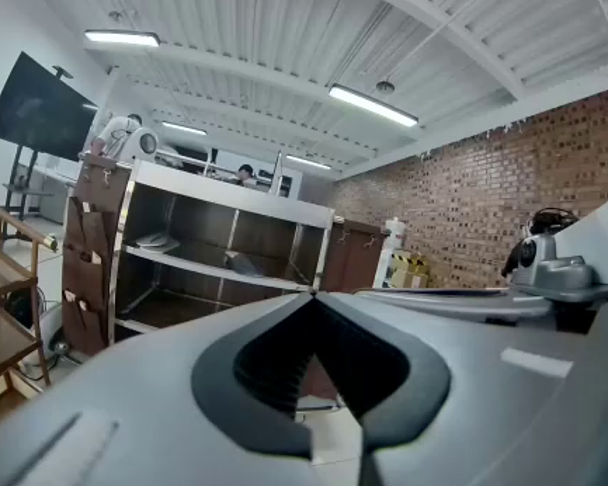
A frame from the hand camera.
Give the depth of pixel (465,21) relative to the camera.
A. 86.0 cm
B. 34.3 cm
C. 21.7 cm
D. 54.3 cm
A

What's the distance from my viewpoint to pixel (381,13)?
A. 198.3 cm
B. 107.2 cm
B

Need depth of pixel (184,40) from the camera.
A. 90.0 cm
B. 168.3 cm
B

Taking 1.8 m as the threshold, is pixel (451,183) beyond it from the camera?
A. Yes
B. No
A

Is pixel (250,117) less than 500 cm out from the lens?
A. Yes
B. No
A

